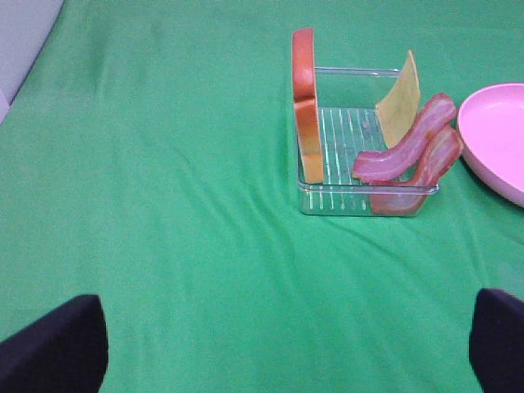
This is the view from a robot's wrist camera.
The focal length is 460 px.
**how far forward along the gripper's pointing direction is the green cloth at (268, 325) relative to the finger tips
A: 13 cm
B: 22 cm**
B: 22 cm

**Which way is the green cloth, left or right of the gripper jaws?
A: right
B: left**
B: left

